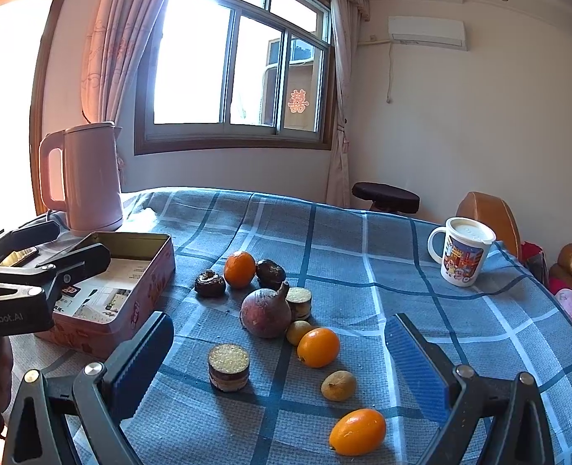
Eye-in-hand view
> Please tell me whether the blue plaid tablecloth at column 359, row 254 or the stalk at column 283, row 289 is farther from the camera.
The blue plaid tablecloth is farther.
> Depth of the bright mandarin at column 240, row 269 from the viewer? (in centimeters) No need to be exact.
About 31 centimetres.
> I need the actual distance from the pink electric kettle at column 85, row 178 to the little yellowish fruit at column 298, row 332, not the on-screen one. (in centimeters) No need to be exact.
It comes to 48 centimetres.
> How far is the oval orange kumquat at column 358, row 431 from where the picture was taken? (in centimeters) No need to be exact.
It's about 13 centimetres away.
> Can you estimate how far the small tan-brown fruit at column 339, row 385 is from the white cartoon-print mug at column 463, row 251? (in centimeters) No need to be exact.
Approximately 31 centimetres.
> Distance from the round orange citrus at column 318, row 346 to the surface at column 417, row 305? (in centimeters) No need to be exact.
Just about 19 centimetres.
